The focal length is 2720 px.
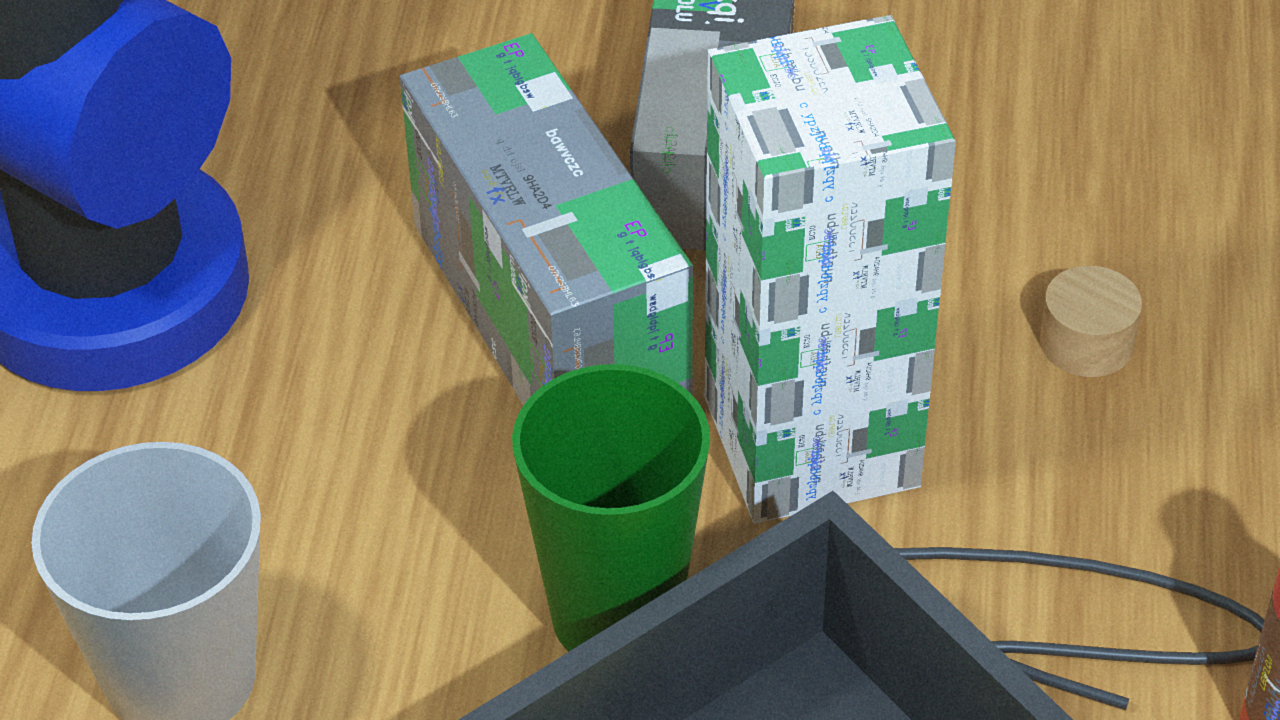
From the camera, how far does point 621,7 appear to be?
1.368 m

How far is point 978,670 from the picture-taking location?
1.005 m

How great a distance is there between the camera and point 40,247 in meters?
1.170

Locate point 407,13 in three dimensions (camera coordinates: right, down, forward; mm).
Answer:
(-117, -174, 1367)

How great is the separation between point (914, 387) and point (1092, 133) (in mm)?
253

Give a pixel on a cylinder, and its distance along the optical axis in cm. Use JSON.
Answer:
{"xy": [1090, 321], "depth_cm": 118.2}

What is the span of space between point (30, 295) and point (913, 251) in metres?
0.398

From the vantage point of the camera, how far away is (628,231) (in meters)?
1.128

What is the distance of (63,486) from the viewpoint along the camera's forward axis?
40.85 inches

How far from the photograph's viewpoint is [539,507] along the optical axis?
3.353 ft

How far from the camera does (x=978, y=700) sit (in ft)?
3.336

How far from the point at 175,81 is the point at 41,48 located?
0.204ft

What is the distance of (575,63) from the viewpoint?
134.0 centimetres

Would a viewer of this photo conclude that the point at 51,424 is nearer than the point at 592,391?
No

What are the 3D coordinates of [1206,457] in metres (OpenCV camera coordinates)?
(0.242, 0.042, 1.165)

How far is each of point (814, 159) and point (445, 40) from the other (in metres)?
0.397

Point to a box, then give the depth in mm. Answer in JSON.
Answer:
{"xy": [823, 262], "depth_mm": 1036}

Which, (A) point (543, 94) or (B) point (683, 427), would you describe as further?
(A) point (543, 94)

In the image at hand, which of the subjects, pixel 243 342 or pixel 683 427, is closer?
pixel 683 427
